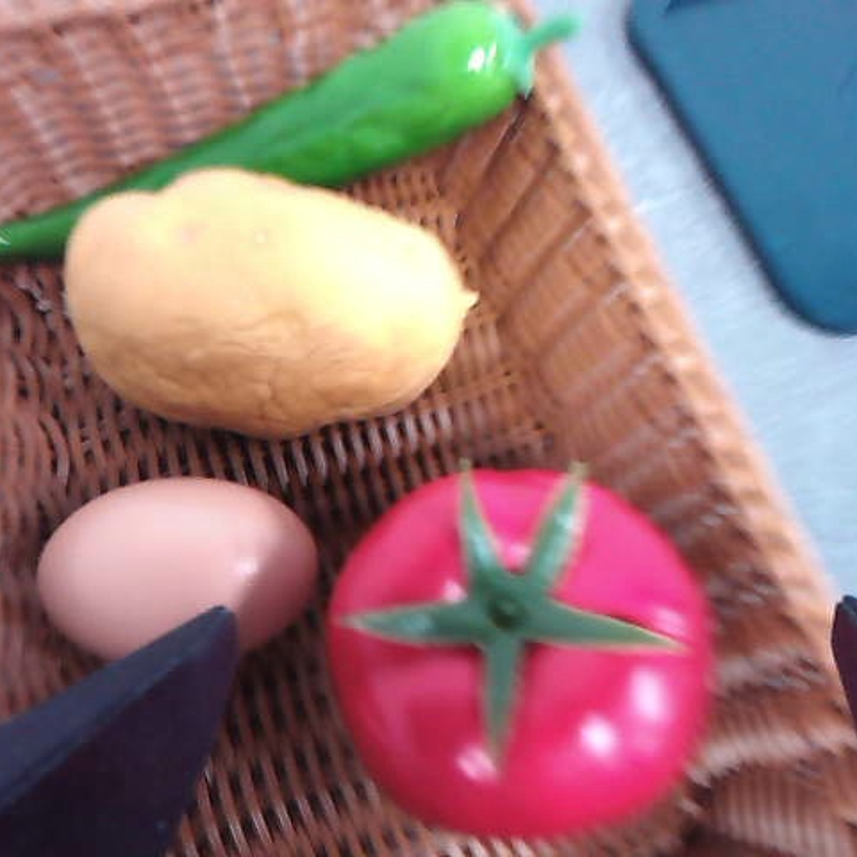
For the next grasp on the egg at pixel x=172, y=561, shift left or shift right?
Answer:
Left
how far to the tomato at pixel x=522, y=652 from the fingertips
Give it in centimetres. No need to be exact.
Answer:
Roughly 3 cm
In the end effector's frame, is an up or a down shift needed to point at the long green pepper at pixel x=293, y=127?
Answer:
Up
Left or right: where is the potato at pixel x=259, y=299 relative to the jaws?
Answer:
Left
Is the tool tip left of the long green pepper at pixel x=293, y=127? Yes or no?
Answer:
No
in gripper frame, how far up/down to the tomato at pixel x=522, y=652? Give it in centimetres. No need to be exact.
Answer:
Down: 2 cm
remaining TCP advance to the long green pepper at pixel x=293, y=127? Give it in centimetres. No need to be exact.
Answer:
Roughly 14 cm
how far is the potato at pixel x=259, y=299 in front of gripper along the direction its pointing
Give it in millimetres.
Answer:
Roughly 80 mm
